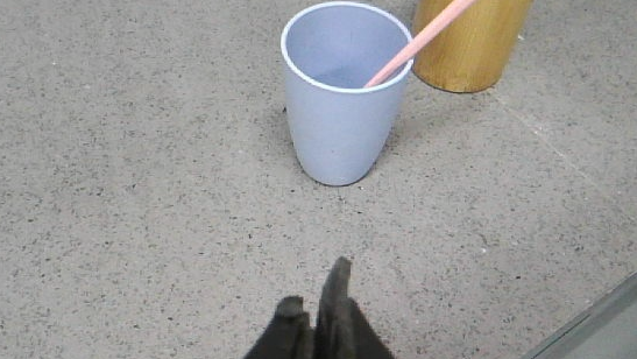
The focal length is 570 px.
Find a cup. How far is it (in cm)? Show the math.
Pixel: (337, 43)
Opposite edges: (344, 1), (352, 182)
Span in pixels = sqrt((352 - 344)**2 + (182 - 1)**2) = 181 px
Physical span ~ 11.8 cm
Depth = focal length * physical span / span in pixels = 570 * 11.8 / 181 = 37.2 cm
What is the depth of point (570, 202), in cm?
40.8
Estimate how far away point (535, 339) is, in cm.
34.9
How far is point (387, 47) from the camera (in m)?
0.356
